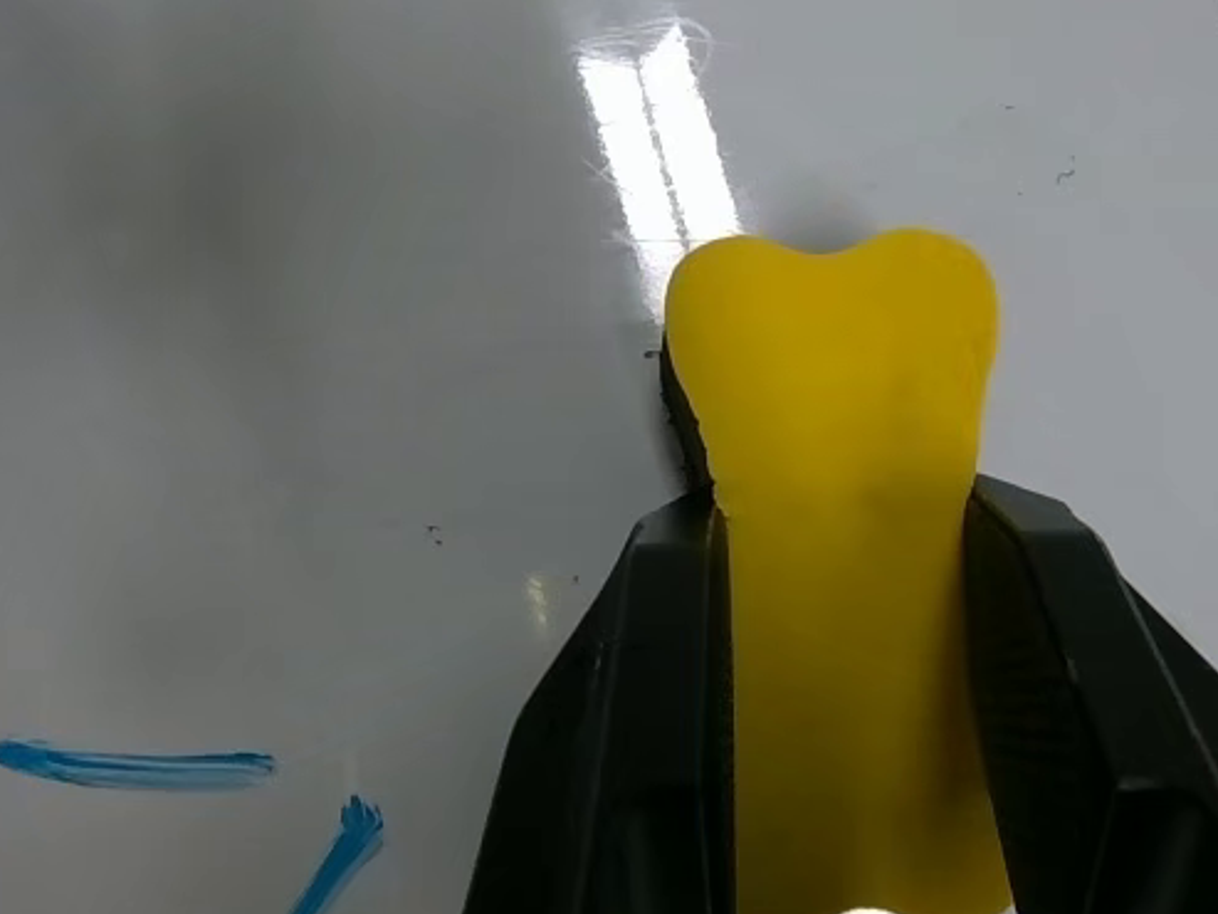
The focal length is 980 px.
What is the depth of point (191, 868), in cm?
10.7
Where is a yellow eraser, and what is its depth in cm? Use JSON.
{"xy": [833, 371], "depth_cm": 9.1}
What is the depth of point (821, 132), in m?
0.122
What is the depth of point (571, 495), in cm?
11.5
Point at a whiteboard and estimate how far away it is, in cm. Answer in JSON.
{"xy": [359, 129], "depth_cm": 11.4}
